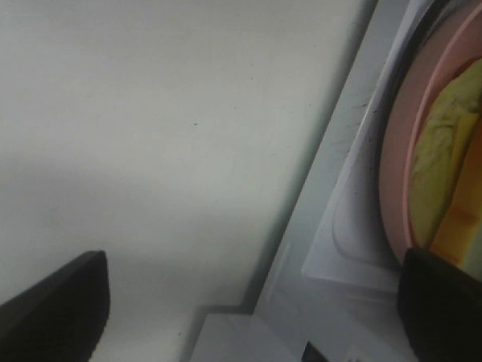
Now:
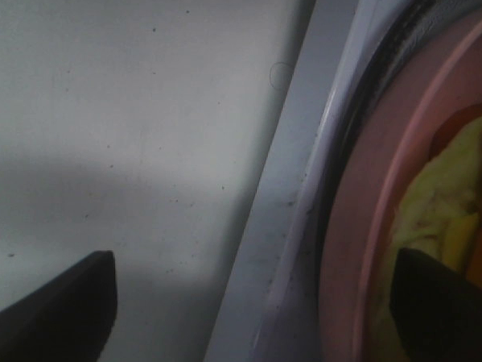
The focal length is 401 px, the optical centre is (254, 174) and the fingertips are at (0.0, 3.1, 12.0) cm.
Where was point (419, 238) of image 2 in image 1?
[443, 126]
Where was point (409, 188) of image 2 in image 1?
[440, 94]
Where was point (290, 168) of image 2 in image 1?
[365, 84]
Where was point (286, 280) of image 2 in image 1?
[357, 152]
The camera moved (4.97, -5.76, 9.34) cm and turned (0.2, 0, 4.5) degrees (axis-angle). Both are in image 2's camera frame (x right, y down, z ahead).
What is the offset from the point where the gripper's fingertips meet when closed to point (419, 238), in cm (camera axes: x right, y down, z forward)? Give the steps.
In image 1: (443, 126)
Lens distortion: small
Without the rotation = (443, 126) rotated by (-0.2, 0, -4.5) degrees = (439, 113)
Parallax in y = 113 - 238 = -125 px
Pixels from centre = 113 - 174 = -61 px
Depth = (focal length * move down - pixels from centre * move ahead) / parallax = (401 * (-5.76) - (-61) * 9.34) / (-125) = (-2309.76 - (-569.74)) / (-125) = -1740.02 / (-125) = 13.9 cm
Right of the camera = (x - centre x) * depth / focal length = (419 - 254) * 13.9 / 401 = 5.7 cm
Down from the camera = (y - centre y) * depth / focal length = (238 - 174) * 13.9 / 401 = 2.2 cm
Offset = (right, down, depth) - fingertips = (5.7, 2.2, 13.9) - (0.0, 3.1, 12.0) = (5.7, -0.9, 1.9) cm
Between the fingers? no
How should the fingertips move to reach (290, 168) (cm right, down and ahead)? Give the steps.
In image 1: (365, 84)
Lens distortion: small
Without the rotation = (365, 84) rotated by (-0.2, 0, -4.5) degrees = (358, 77)
Parallax in y = 77 - 168 = -91 px
Pixels from centre = 77 - 174 = -97 px
Depth = (focal length * move down - pixels from centre * move ahead) / parallax = (401 * (-5.76) - (-97) * 9.34) / (-91) = (-2309.76 - (-905.98)) / (-91) = -1403.78 / (-91) = 15.4 cm
Right of the camera = (x - centre x) * depth / focal length = (290 - 254) * 15.4 / 401 = 1.4 cm
Down from the camera = (y - centre y) * depth / focal length = (168 - 174) * 15.4 / 401 = -0.2 cm
Offset = (right, down, depth) - fingertips = (1.4, -0.2, 15.4) - (0.0, 3.1, 12.0) = (1.4, -3.3, 3.4) cm
Between the fingers? no
